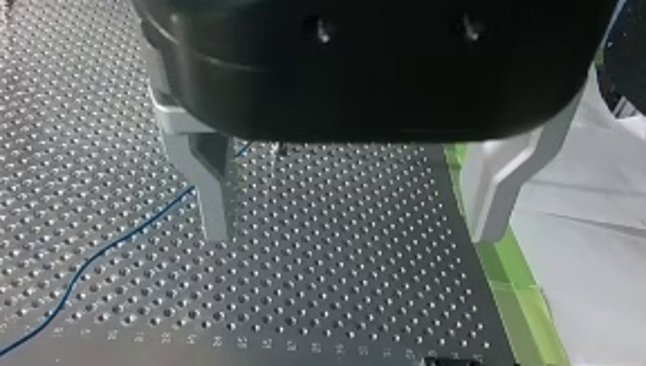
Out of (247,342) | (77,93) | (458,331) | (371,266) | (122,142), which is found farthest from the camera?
(77,93)

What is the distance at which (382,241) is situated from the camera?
26.05 inches

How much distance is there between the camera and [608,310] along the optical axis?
25.93 inches

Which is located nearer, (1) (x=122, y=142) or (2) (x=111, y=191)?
(2) (x=111, y=191)

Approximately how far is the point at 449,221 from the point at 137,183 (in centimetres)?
31.7

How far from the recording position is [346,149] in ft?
2.52

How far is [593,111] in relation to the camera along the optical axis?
40.29 inches

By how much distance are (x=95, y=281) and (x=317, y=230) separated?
212mm

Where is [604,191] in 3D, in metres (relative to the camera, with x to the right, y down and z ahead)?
(0.334, 0.011, 0.826)

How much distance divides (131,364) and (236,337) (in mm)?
84

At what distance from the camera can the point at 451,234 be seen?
0.69 metres

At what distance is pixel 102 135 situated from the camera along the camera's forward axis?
0.70 metres

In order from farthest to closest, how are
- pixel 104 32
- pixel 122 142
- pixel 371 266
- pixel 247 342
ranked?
pixel 104 32, pixel 122 142, pixel 371 266, pixel 247 342

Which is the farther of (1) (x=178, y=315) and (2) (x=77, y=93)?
(2) (x=77, y=93)

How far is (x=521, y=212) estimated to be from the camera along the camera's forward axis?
0.75 meters

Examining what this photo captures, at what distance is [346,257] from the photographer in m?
0.63

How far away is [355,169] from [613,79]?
1.753ft

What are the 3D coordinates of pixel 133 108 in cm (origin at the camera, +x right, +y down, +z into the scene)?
(-20.8, -8.1, 74.3)

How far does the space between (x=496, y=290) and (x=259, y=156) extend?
0.28 meters

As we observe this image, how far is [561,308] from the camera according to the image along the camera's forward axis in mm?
645

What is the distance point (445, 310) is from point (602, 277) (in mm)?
194

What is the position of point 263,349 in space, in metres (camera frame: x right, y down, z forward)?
(-0.047, 0.131, 0.534)
